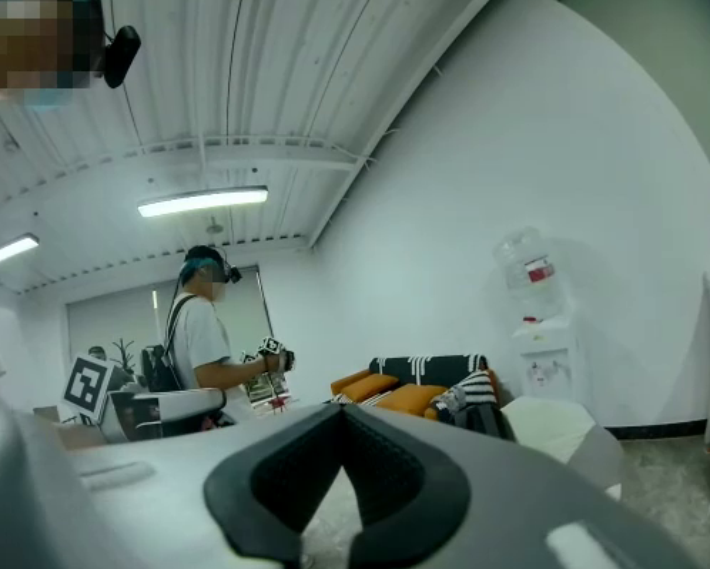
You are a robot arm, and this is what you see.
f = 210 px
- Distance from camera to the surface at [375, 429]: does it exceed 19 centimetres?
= no
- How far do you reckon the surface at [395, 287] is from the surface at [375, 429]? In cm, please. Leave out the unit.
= 213.8
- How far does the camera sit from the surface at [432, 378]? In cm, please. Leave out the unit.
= 174.7
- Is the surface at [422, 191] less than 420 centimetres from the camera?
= yes
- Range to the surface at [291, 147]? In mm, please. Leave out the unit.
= 1815
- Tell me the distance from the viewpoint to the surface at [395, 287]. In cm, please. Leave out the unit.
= 217.9
